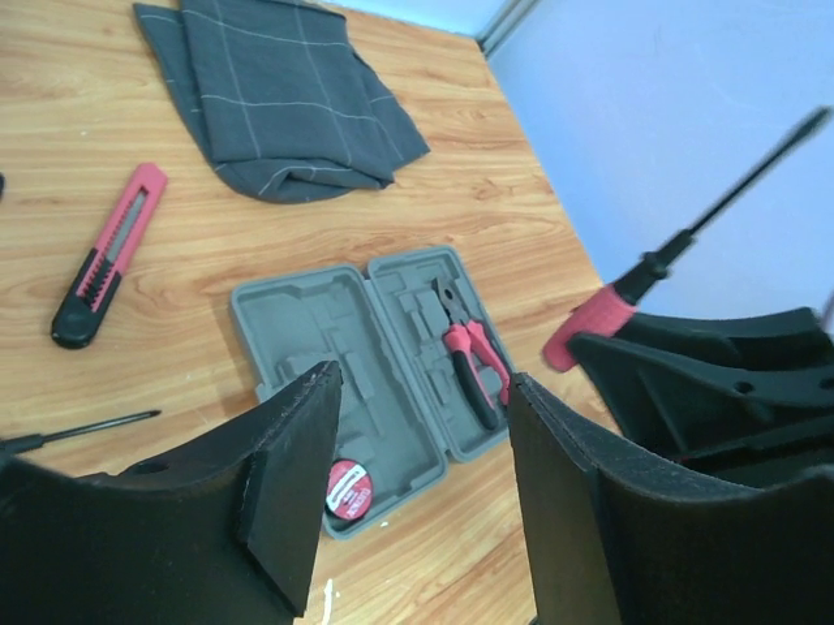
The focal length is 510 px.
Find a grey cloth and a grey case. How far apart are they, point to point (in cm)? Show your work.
Grey cloth: at (288, 113), depth ≈ 47.5 cm
Grey case: at (381, 322), depth ≈ 44.6 cm
Offset in the image plane ≈ 21.5 cm
Depth offset = 47.5 - 44.6 = 2.9 cm
Distance = sqrt(offset in the image plane^2 + depth offset^2) = sqrt(21.5^2 + 2.9^2) = 21.7 cm
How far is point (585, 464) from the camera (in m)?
0.081
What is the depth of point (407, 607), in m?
0.382
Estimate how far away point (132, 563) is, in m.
0.051
